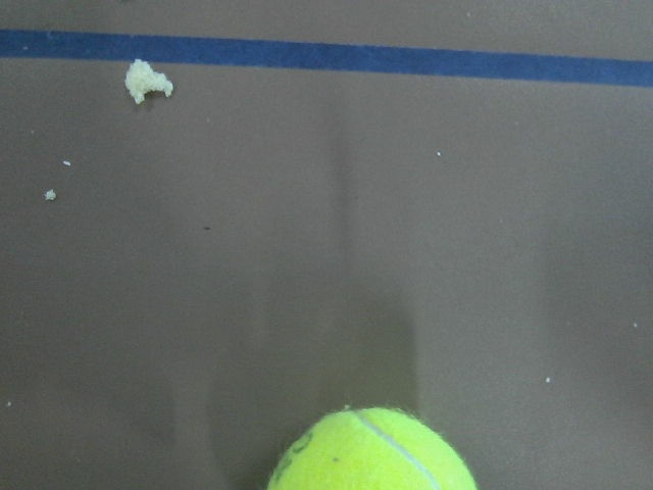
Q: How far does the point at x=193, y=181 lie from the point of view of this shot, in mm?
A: 171 millimetres
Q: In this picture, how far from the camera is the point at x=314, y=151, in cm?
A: 17.3 centimetres
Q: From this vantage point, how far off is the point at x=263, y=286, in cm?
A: 17.3 centimetres
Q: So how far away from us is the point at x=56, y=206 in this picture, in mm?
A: 169 millimetres
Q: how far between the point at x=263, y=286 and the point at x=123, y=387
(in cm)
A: 6.2 centimetres
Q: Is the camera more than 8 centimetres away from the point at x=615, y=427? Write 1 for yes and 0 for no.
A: 1
